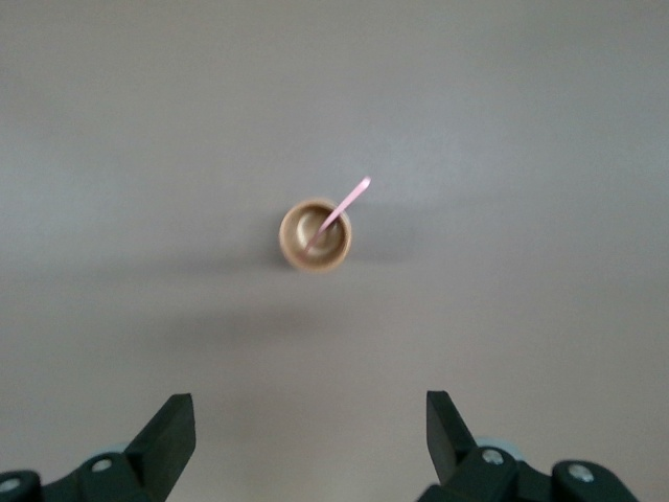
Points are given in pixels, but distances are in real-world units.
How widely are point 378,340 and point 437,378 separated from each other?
0.350ft

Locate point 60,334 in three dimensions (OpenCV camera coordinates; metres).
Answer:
(-0.414, 0.122, 0.599)

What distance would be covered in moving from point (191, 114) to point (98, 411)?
46.8 cm

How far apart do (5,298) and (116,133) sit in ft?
0.98

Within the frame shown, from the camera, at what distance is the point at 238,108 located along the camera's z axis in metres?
0.56

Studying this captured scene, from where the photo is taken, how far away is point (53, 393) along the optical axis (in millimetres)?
610

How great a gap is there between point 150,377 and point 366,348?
0.33m

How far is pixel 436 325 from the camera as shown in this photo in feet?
1.97

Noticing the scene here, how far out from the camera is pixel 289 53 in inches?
21.80

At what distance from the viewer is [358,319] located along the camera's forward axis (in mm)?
598

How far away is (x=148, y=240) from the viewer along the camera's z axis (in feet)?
1.92

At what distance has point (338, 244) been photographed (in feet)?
1.79

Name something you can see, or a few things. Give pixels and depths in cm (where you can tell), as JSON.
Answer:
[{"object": "brown cup", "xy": [315, 234]}, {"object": "chopstick", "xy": [339, 210], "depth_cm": 45.5}]

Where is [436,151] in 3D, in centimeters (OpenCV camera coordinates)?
(14.0, -14.3, 57.0)

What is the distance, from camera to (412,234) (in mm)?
584

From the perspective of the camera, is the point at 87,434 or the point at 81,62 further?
the point at 87,434

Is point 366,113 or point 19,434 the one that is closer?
point 366,113
